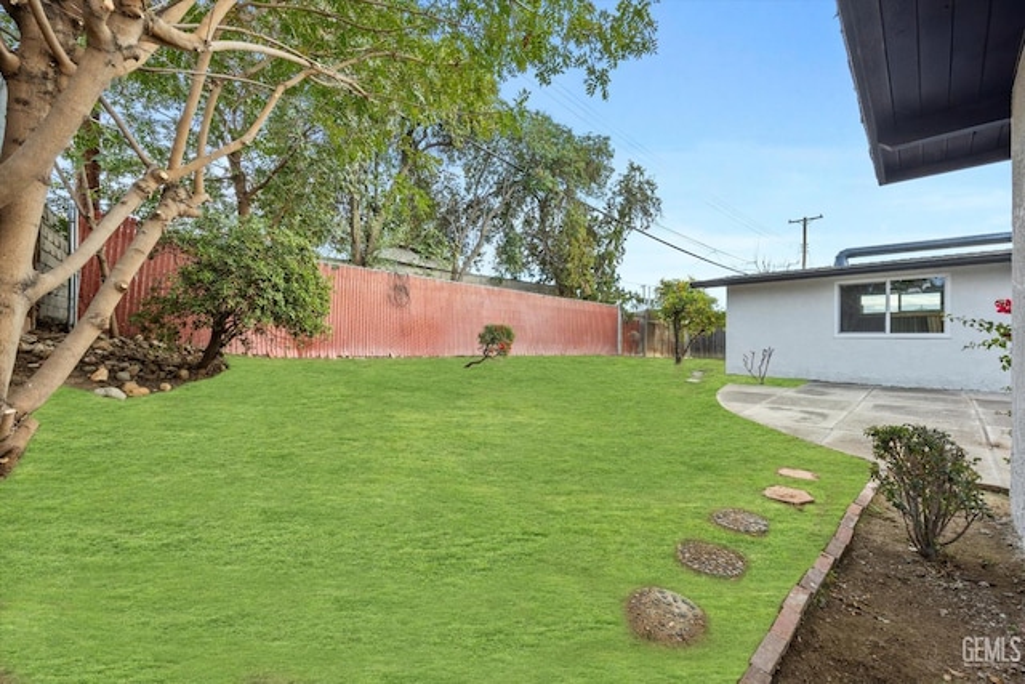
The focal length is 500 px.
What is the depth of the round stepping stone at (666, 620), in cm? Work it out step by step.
Opposite edges: (625, 606), (707, 627)
Actual size ≈ 40.8 cm
Size in pixels = √((707 - 625)² + (627 - 606)²) = 85 px
Distance = focal length × actual size / size in pixels = 500 × 40.8 / 85 = 240.0 cm
